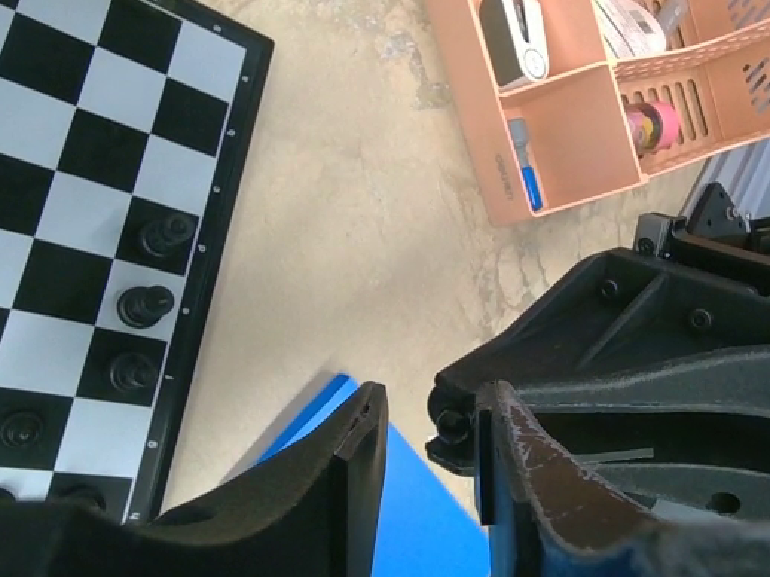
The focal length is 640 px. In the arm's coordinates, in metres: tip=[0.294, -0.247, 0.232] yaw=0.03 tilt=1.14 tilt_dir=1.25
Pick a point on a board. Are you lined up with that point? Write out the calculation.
Board: at (49, 89)
Going straight down, the gripper lands at: (192, 403)
Offset right in the picture ≈ -0.078 m
Offset up in the picture ≈ 0.135 m
Picture right, in the arm's axes = (cos(yaw), sin(yaw)) = (cos(0.03), sin(0.03)) = (1.000, 0.030)
Picture up, in the arm's axes = (-sin(yaw), cos(yaw)) = (-0.030, 1.000)
Move = offset right · picture right + offset up · picture up = -0.078 · (1.000, 0.030) + 0.135 · (-0.030, 1.000) = (-0.082, 0.133) m
Target = tip + move = (0.294, -0.247) + (-0.082, 0.133) = (0.212, -0.114) m
Distance to move = √((-0.082)² + 0.133²) = 0.156 m
Lined up (within 0.02 m)? 0.156 ≥ 0.02, so no
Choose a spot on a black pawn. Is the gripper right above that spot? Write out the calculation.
Black pawn: at (146, 304)
Going straight down, the gripper lands at: (192, 403)
Offset right in the picture ≈ -0.031 m
Offset up in the picture ≈ 0.044 m
Picture right, in the arm's axes = (cos(yaw), sin(yaw)) = (cos(0.03), sin(0.03)) = (1.000, 0.030)
Picture up, in the arm's axes = (-sin(yaw), cos(yaw)) = (-0.030, 1.000)
Move = offset right · picture right + offset up · picture up = -0.031 · (1.000, 0.030) + 0.044 · (-0.030, 1.000) = (-0.032, 0.043) m
Target = tip + move = (0.294, -0.247) + (-0.032, 0.043) = (0.262, -0.204) m
Distance to move = √((-0.032)² + 0.043²) = 0.054 m
Lined up (within 0.02 m)? 0.054 ≥ 0.02, so no
